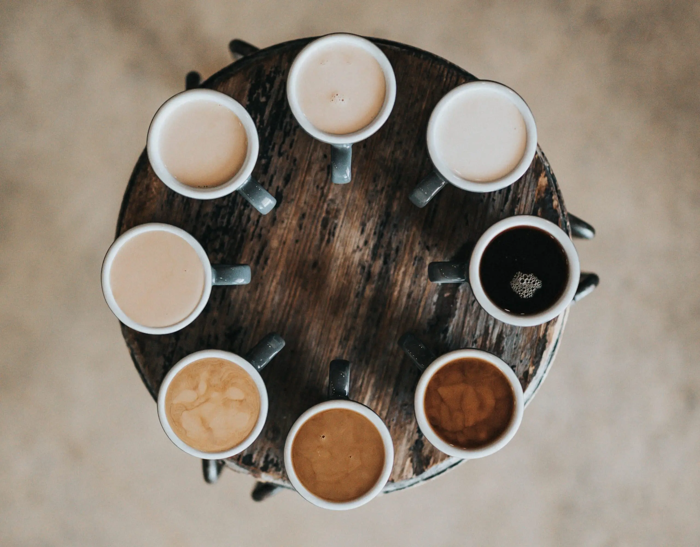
Am I right that the mug with pale cream drink near (162,277) is wider than 6 centimeters?
yes

How much does the white ceramic mug near (475,276) measure along its longest side? (Unit: cm)
about 11.4 centimeters

How wide do my fingers need to spread to hold the mug with beige latte near (341,94)? (Unit: cm)
about 8.6 centimeters

Width of the white ceramic mug near (475,276) please. (Unit: cm)
about 8.0 centimeters

